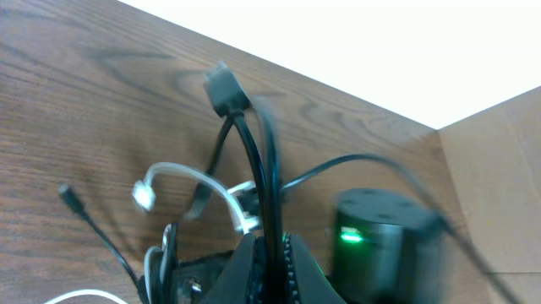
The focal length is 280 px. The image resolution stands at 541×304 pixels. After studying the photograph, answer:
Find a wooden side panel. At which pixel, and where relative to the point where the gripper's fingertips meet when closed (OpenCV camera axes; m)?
[499, 170], offset (0.593, 0.013, 0.615)

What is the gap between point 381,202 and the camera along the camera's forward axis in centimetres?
18.0

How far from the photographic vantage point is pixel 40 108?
0.284m

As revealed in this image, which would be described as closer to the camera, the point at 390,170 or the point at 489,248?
the point at 390,170

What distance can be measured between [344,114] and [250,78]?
0.775 ft

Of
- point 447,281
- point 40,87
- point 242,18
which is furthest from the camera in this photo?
point 447,281

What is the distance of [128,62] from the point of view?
1.172 ft

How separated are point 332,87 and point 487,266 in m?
0.611

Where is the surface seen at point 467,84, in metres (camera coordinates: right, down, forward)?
(0.458, -0.161, 0.640)

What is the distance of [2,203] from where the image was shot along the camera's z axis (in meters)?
0.243

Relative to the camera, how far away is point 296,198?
1.443 ft

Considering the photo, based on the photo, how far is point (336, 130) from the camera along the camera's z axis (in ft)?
1.844

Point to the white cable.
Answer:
(182, 171)

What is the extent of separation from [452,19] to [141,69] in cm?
50.3

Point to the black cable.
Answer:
(252, 152)

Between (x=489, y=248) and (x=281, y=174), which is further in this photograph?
(x=489, y=248)

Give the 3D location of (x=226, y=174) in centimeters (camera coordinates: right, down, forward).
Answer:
(-6.3, 3.1, 38.3)

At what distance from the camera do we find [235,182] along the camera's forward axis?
0.386 meters

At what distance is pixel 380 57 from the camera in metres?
0.533

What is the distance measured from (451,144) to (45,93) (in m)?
0.942
